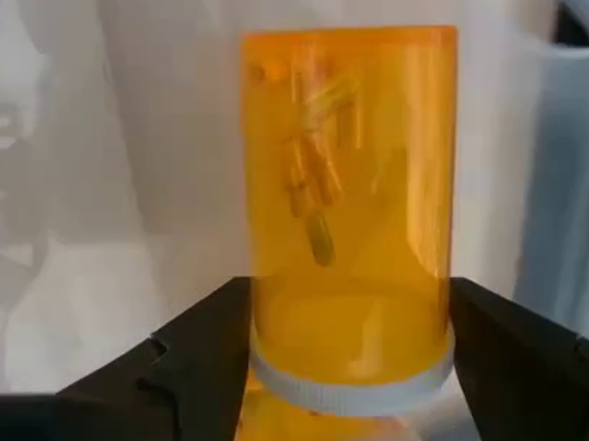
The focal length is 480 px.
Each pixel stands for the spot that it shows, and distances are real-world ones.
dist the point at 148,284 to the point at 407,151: 3.4 in
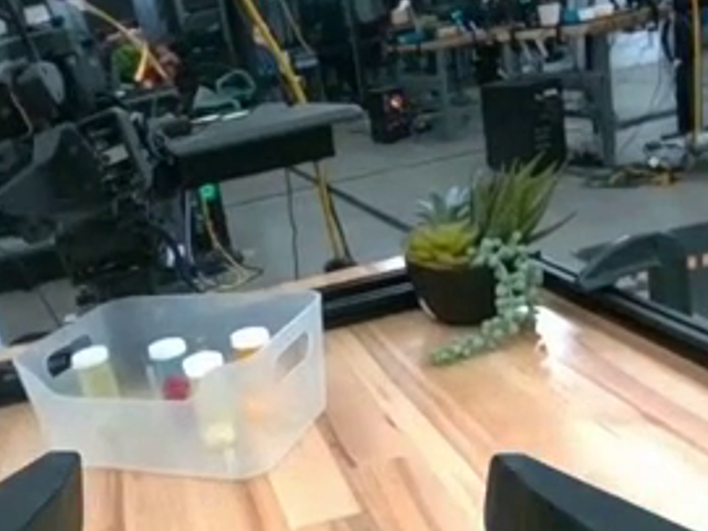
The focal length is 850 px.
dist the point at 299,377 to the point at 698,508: 9.6 in
